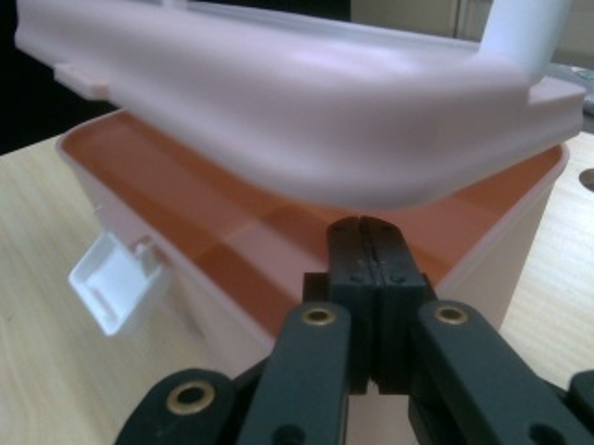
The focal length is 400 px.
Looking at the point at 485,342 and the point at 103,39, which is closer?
the point at 485,342

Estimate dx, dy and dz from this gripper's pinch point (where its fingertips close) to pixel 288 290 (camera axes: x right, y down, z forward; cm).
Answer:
(-2.1, 3.9, 17.2)

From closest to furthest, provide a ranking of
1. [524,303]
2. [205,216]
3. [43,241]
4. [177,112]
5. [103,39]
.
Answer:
[177,112], [103,39], [524,303], [205,216], [43,241]

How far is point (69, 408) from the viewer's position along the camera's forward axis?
0.240 metres

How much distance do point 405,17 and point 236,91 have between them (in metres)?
1.989

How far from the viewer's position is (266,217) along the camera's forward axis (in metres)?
0.343

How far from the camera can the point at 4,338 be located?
0.289 m

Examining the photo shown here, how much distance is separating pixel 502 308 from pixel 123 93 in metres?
0.200

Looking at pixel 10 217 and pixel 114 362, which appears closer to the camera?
pixel 114 362

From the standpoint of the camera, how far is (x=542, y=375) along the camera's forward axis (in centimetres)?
21.3

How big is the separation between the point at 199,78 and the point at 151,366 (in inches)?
8.33

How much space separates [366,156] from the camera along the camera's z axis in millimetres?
74

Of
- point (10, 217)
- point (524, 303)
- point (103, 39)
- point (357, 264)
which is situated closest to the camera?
point (357, 264)

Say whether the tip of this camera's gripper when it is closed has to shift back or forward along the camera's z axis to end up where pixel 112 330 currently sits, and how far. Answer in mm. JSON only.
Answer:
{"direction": "forward", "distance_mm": 32}

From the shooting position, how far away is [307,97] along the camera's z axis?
7.5 centimetres

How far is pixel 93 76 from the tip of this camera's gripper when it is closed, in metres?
0.123

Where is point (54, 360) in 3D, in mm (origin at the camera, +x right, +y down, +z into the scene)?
(-157, 90, 269)

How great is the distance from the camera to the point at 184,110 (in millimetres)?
103

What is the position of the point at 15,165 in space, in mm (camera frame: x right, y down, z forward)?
(-319, -65, 477)

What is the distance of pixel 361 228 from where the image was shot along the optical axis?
0.362ft

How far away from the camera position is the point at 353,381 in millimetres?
78

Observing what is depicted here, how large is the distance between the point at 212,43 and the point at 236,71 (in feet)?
0.043

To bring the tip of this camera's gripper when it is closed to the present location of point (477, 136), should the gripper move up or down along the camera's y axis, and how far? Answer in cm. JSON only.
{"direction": "up", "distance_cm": 2.8}

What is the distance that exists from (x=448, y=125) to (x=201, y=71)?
5.7cm

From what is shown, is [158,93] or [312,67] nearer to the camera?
[312,67]

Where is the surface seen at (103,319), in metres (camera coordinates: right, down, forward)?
(-0.069, 0.035, 0.147)
